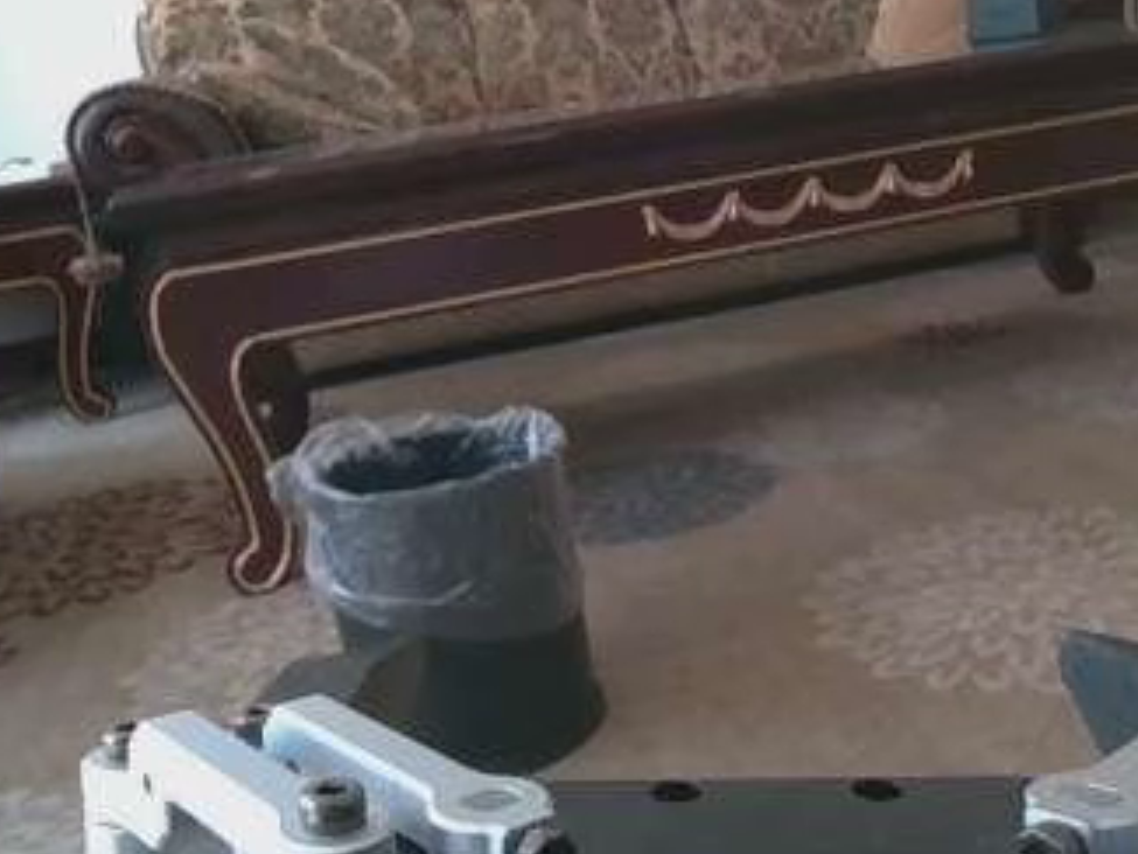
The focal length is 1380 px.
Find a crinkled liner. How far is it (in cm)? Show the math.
Location: (439, 533)
Edges: (304, 539), (569, 517)
Size in the image = sqrt((569 - 304)**2 + (539 - 517)**2) = 266 px
Real size ~ 21.4 cm
Depth = focal length * real size / size in the image = 1380 * 21.4 / 266 = 111.0 cm
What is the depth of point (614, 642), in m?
1.34
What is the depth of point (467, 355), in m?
2.78
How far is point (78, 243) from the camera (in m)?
2.59
